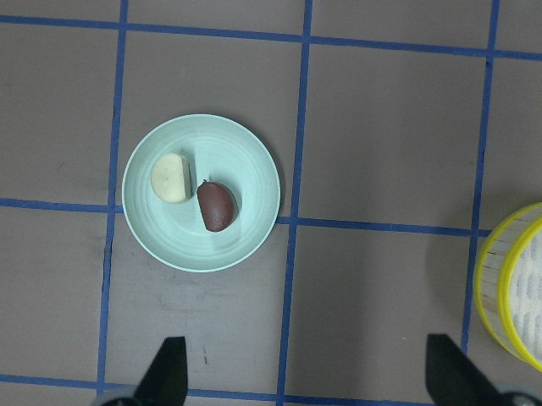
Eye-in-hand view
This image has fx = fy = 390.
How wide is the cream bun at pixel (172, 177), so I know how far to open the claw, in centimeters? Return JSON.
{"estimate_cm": 4.8}
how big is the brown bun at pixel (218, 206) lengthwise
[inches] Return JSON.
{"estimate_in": 2.4}
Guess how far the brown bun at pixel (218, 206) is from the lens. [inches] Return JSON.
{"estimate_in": 18.8}
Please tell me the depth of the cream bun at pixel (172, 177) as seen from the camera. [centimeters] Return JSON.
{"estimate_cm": 48.1}
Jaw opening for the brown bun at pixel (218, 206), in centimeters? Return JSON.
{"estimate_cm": 4.2}
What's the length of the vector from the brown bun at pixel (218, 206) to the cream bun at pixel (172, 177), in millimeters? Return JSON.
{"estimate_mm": 67}
